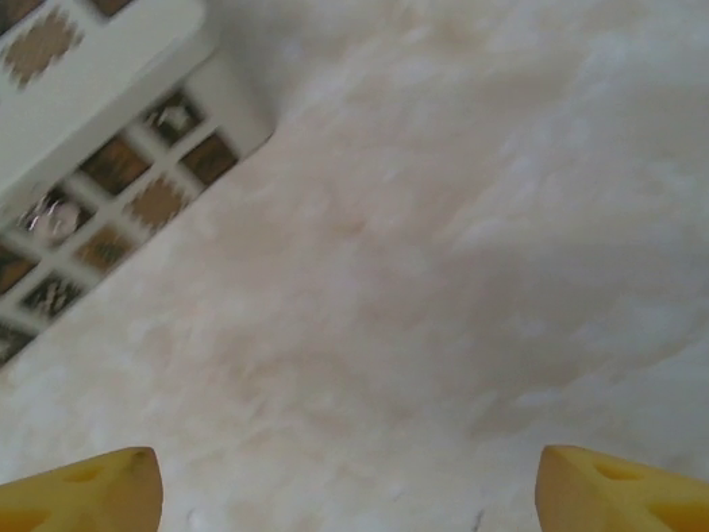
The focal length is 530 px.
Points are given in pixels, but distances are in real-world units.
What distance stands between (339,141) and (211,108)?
0.071m

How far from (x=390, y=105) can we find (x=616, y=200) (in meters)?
0.128

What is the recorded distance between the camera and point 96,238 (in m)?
0.275

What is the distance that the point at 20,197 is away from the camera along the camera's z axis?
23.1cm

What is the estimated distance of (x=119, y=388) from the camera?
0.266 meters

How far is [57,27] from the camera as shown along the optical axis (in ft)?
0.859

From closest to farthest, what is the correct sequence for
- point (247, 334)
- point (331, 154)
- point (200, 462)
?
point (200, 462)
point (247, 334)
point (331, 154)

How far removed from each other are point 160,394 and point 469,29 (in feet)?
0.856

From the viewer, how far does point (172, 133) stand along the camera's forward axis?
0.264 metres

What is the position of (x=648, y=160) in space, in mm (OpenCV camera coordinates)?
(135, -49, 244)

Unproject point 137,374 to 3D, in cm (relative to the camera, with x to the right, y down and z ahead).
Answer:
(-11.1, 5.5, 26.7)

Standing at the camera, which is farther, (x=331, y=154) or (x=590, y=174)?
(x=331, y=154)

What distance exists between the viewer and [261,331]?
10.19 inches

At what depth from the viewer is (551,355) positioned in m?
0.219

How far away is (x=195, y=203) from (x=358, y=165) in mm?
97

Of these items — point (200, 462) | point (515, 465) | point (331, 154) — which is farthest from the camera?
point (331, 154)

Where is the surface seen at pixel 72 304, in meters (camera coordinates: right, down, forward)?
(-0.158, 0.022, 0.294)

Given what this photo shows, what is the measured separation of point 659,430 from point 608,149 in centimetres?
12.8

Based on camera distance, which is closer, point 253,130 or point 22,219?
point 22,219

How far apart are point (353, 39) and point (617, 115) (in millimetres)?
160

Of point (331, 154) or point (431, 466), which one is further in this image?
point (331, 154)

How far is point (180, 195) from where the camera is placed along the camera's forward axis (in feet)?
0.962

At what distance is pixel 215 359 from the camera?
25.9cm
